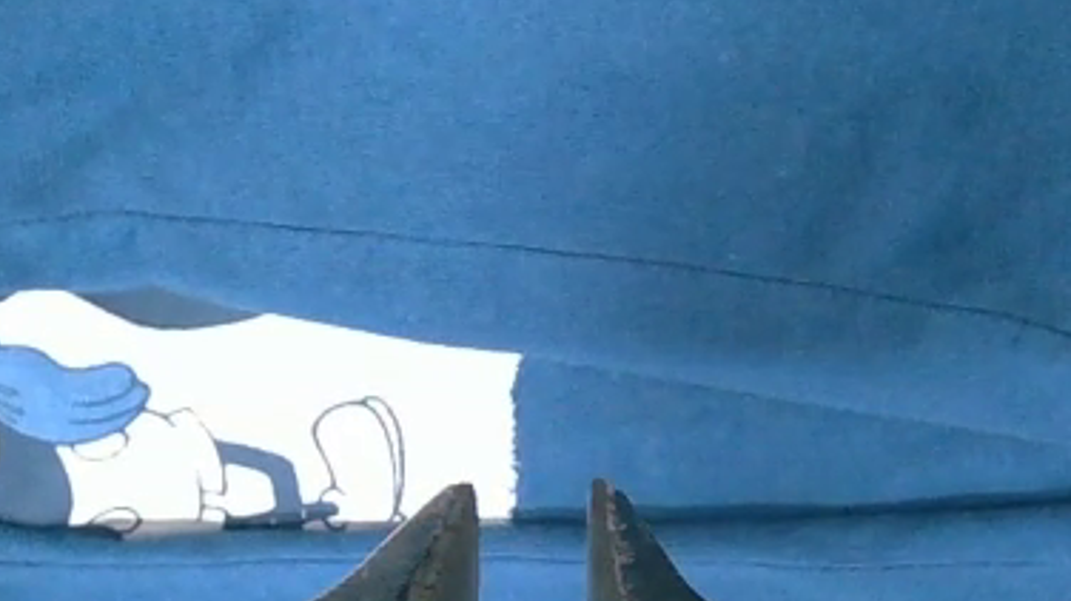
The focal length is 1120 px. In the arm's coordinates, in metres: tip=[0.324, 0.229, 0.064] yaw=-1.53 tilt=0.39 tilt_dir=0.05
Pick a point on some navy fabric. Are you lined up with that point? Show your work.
Navy fabric: at (930, 140)
Going straight down, the gripper lands at: (541, 361)
Gap right in the picture ≈ 0.062 m
Gap up in the picture ≈ 0.037 m
Picture right, in the arm's axes = (cos(yaw), sin(yaw)) = (cos(-1.53), sin(-1.53)) = (0.041, -0.999)
Picture up, in the arm's axes = (-sin(yaw), cos(yaw)) = (0.999, 0.041)
Move = gap right × picture right + gap up × picture up = 0.062 × (0.041, -0.999) + 0.037 × (0.999, 0.041) = (0.040, -0.060) m
Target = tip + move = (0.324, 0.229) + (0.040, -0.060) = (0.364, 0.169) m
Length of the move = √(0.040² + (-0.060)²) = 0.072 m
Lined up (within 0.02 m)? 0.072 ≥ 0.02, so no
